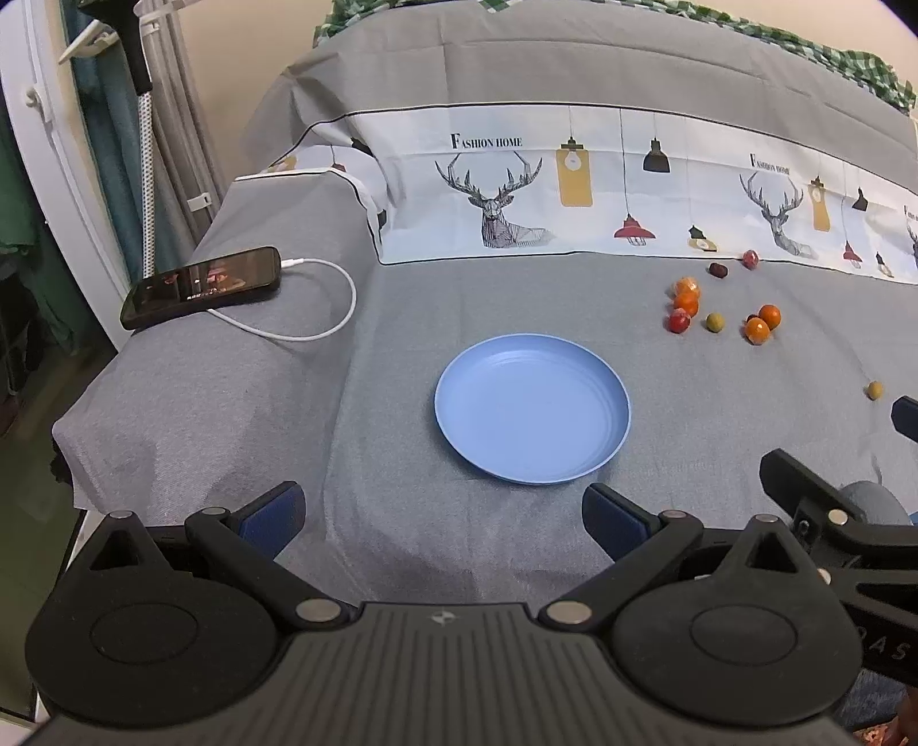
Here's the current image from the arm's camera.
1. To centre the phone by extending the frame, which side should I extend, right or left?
left
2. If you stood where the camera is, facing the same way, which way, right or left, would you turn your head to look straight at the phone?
left
